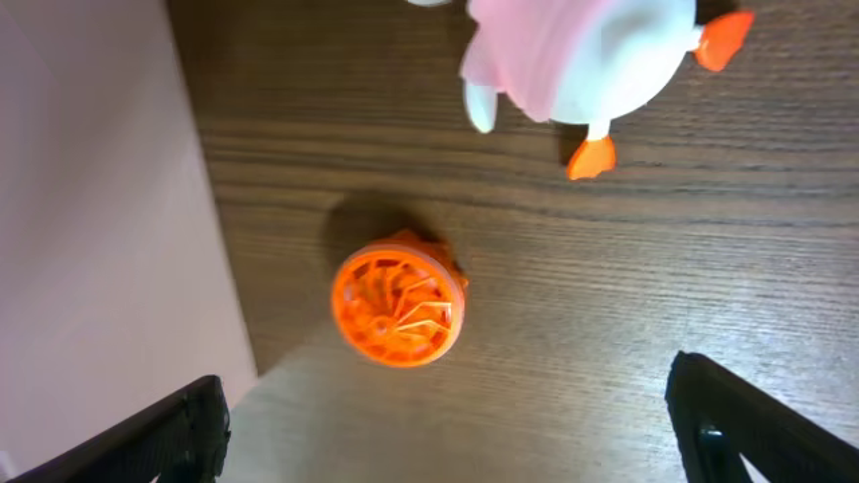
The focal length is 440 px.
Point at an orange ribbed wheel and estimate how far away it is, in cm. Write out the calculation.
Pixel: (397, 294)
Opposite edges: (364, 248), (438, 357)
Apparent span = sqrt((438 - 364)^2 + (357 - 248)^2) = 132 px
Physical span: about 5.1 cm
Distance from the camera = focal length * physical span / apparent span = 440 * 5.1 / 132 = 17.0 cm
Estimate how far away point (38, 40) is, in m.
0.13
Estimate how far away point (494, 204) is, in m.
0.17
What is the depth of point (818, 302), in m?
0.15
